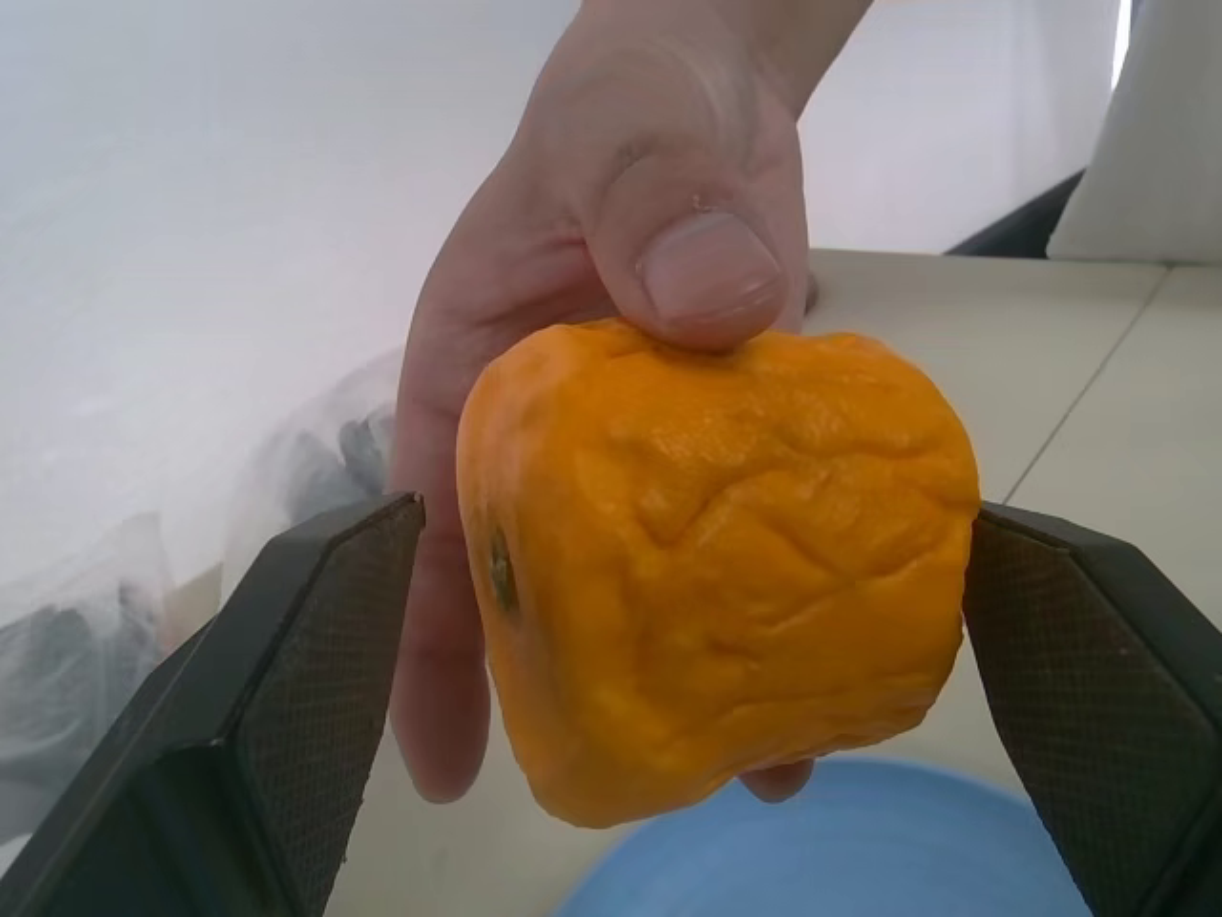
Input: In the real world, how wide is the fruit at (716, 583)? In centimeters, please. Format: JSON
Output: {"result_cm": 6.3}
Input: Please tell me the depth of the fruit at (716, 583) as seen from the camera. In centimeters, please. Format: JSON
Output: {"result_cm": 7.5}
